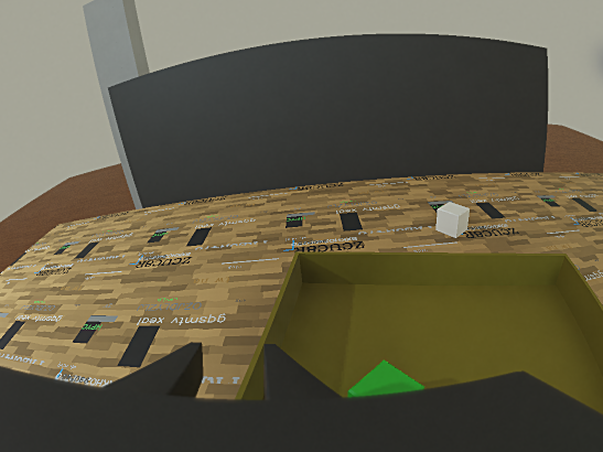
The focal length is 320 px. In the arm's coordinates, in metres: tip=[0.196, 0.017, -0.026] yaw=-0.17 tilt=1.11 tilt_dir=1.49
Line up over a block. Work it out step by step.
Block: pixel (452, 219)
Where the gripper would land if lowered straight down: (256, 423)
Error right in the image ≈ 0.186 m
Error up in the image ≈ 0.158 m
Image right, in the arm's axes = (cos(yaw), sin(yaw)) = (cos(-0.17), sin(-0.17)) = (0.986, -0.169)
Image up, in the arm's axes = (-sin(yaw), cos(yaw)) = (0.169, 0.986)
Move = error right × image right + error up × image up = 0.186 × (0.986, -0.169) + 0.158 × (0.169, 0.986) = (0.210, 0.124) m
Target = tip + move = (0.196, 0.017) + (0.210, 0.124) = (0.406, 0.141) m
Length of the move = √(0.210² + 0.124²) = 0.244 m
Lined up before the move (within 0.02 m)? 0.244 ≥ 0.02, so no
